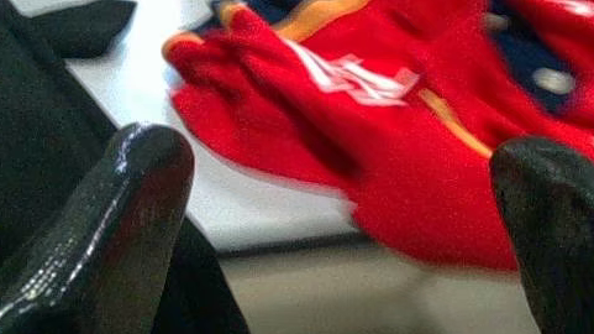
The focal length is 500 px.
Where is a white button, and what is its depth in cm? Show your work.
Position in the image: (552, 81)
Edges: (532, 76), (573, 86)
Size in pixels = √((573 − 532)² + (86 − 76)²) = 42 px
True size ≈ 2.3 cm
Depth = focal length × true size / size in pixels = 500 × 2.3 / 42 = 27.4 cm
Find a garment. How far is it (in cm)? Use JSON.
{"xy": [319, 108], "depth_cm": 20.5}
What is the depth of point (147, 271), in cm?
7.8
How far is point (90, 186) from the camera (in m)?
0.071
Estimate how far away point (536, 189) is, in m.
0.083
